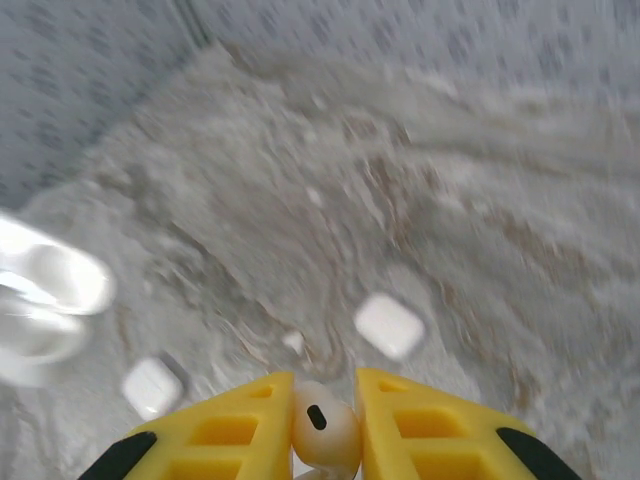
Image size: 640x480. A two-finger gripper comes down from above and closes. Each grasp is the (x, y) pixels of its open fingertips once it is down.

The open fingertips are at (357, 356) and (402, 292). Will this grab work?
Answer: Yes

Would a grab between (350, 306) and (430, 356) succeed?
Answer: Yes

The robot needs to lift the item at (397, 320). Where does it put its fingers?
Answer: [[366, 356], [410, 303]]

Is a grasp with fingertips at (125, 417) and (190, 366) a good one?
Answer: Yes

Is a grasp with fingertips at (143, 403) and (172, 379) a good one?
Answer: No

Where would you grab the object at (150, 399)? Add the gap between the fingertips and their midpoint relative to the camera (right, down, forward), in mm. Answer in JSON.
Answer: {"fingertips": [[132, 418], [180, 362]], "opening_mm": 65, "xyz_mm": [-160, 146, 378]}

